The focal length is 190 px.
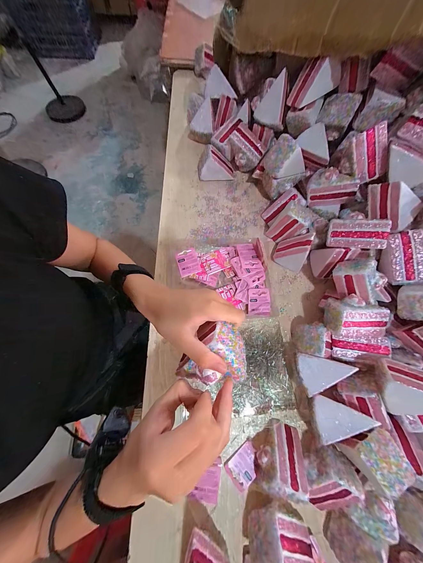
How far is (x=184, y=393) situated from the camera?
19.2cm

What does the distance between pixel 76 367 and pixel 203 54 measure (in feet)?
2.805

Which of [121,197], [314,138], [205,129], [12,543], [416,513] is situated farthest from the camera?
[121,197]

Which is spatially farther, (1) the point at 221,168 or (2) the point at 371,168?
(1) the point at 221,168

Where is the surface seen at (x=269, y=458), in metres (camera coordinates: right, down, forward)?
(0.088, 0.267, 0.282)

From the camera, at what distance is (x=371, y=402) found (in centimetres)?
28.3

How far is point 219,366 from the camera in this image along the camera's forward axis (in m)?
0.191

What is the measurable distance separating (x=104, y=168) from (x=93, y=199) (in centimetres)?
29.7

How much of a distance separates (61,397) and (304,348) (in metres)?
0.410

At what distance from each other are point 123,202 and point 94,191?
243 mm

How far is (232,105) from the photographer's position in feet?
1.477

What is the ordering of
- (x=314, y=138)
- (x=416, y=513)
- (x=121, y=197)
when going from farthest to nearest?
(x=121, y=197) > (x=314, y=138) > (x=416, y=513)

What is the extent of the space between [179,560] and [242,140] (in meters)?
0.754

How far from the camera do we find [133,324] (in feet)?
1.252

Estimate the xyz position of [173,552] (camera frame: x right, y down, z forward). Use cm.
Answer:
(-5.6, 39.9, 27.4)

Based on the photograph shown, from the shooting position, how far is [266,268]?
386 mm

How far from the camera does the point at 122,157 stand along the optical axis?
4.849 feet

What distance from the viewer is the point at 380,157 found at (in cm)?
32.9

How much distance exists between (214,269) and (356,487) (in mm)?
386

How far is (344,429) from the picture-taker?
10.79 inches

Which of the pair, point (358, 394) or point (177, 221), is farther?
point (177, 221)

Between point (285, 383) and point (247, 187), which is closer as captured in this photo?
point (285, 383)

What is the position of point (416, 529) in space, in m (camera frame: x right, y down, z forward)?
(0.277, 0.336, 0.252)
